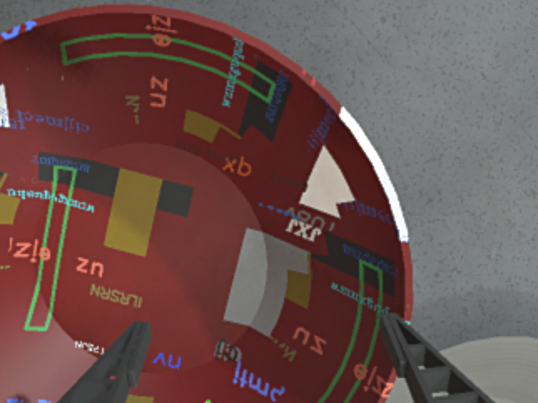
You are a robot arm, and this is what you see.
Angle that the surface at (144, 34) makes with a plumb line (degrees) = 31
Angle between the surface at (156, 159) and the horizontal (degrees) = 0
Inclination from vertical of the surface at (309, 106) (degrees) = 28
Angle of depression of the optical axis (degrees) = 80
